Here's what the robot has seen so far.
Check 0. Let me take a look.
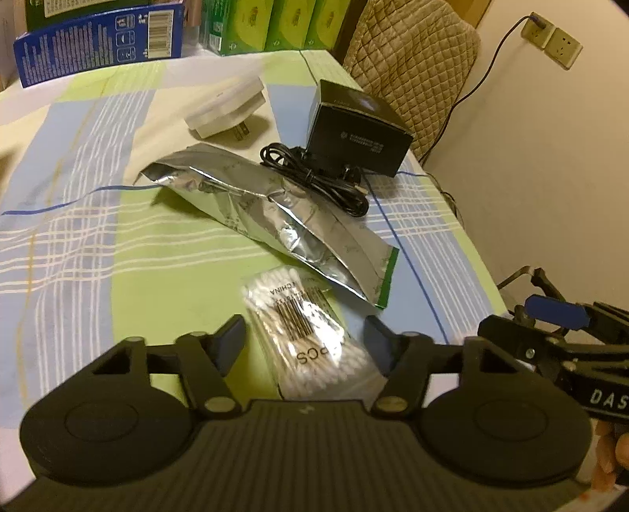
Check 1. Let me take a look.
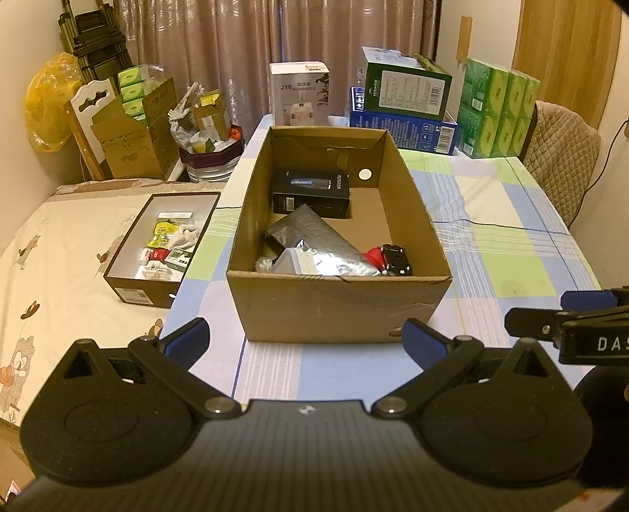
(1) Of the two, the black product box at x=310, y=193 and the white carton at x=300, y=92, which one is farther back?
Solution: The white carton.
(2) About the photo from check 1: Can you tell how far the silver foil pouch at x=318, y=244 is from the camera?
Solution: Roughly 37.0 cm.
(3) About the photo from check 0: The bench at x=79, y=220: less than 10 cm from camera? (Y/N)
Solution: N.
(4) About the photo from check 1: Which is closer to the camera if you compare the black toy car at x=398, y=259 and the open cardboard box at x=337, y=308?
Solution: The open cardboard box.
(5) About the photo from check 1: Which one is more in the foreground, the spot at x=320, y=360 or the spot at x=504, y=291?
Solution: The spot at x=320, y=360.
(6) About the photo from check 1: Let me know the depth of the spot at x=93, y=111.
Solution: Roughly 99.9 cm.
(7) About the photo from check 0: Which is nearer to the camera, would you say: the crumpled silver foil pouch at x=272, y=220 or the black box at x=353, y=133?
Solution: The crumpled silver foil pouch.
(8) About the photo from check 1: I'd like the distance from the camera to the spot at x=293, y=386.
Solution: Roughly 30.6 cm.
